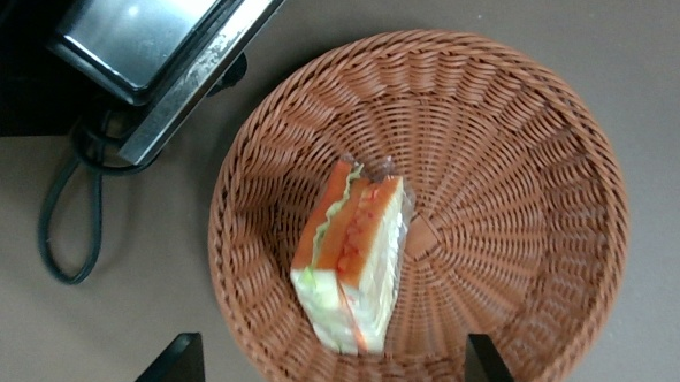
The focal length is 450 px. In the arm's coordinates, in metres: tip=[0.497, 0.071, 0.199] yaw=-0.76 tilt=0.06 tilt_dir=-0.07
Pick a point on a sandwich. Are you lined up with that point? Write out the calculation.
Sandwich: at (349, 258)
Where the gripper would land: (341, 284)
Error right in the picture ≈ 0.005 m
Error up in the picture ≈ 0.010 m
Picture right, in the arm's axes = (cos(yaw), sin(yaw)) = (cos(-0.76), sin(-0.76)) = (0.725, -0.689)
Picture up, in the arm's axes = (-sin(yaw), cos(yaw)) = (0.689, 0.725)
Move = error right × picture right + error up × picture up = 0.005 × (0.725, -0.689) + 0.010 × (0.689, 0.725) = (0.011, 0.004) m
Goal = tip + move = (0.497, 0.071) + (0.011, 0.004) = (0.508, 0.075) m
Distance to move = √(0.011² + 0.004²) = 0.012 m
Lined up (within 0.02 m)? 0.012 < 0.02, so yes
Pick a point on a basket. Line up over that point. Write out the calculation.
Basket: at (541, 228)
Where the gripper would land: (341, 284)
Error right in the picture ≈ 0.156 m
Error up in the picture ≈ 0.004 m
Picture right, in the arm's axes = (cos(yaw), sin(yaw)) = (cos(-0.76), sin(-0.76)) = (0.725, -0.689)
Picture up, in the arm's axes = (-sin(yaw), cos(yaw)) = (0.689, 0.725)
Move = error right × picture right + error up × picture up = 0.156 × (0.725, -0.689) + 0.004 × (0.689, 0.725) = (0.116, -0.105) m
Goal = tip + move = (0.497, 0.071) + (0.116, -0.105) = (0.613, -0.034) m
Distance to move = √(0.116² + (-0.105)²) = 0.156 m
Lined up before the move (within 0.02 m)? 0.156 ≥ 0.02, so no
